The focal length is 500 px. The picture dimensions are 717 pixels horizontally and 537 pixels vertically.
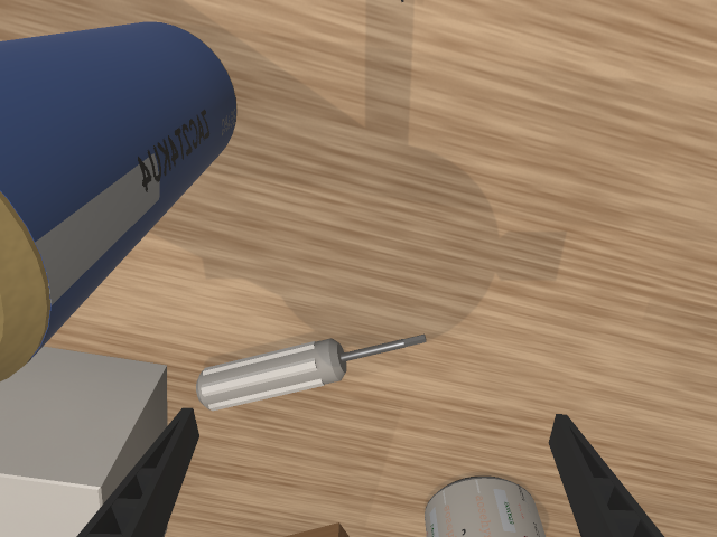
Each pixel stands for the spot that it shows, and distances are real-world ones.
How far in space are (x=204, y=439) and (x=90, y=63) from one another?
22.2 cm

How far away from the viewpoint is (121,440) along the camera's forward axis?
0.685 feet

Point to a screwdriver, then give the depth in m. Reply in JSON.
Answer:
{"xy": [282, 371], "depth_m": 0.227}

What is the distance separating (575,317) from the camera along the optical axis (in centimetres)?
23.3

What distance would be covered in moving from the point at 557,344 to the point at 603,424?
0.064m

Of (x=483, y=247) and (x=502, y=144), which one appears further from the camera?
(x=483, y=247)

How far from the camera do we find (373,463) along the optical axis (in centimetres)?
28.5

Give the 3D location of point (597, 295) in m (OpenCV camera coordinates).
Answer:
(0.109, 0.013, 0.227)

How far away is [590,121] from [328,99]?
0.100 meters

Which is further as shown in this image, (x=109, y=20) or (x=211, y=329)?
(x=211, y=329)

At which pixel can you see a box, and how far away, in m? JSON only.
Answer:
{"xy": [73, 436], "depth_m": 0.206}

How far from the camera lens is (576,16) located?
0.172m

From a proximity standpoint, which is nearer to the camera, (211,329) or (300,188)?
(300,188)

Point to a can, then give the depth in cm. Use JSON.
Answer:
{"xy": [94, 160], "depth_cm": 9.2}

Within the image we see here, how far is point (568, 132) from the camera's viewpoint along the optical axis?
0.191 metres

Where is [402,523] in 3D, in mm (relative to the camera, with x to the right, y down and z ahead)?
(28, 159, 311)

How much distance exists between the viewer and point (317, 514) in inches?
12.13

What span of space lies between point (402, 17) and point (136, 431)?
0.662ft

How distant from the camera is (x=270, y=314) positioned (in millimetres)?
236

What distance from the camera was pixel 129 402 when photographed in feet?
0.744
